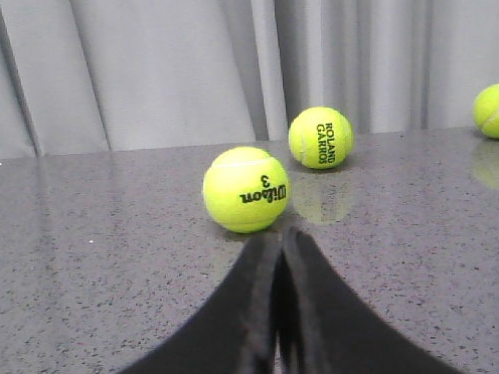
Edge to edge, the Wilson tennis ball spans 0.07 m.
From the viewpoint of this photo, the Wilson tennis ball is 0.36 m away.
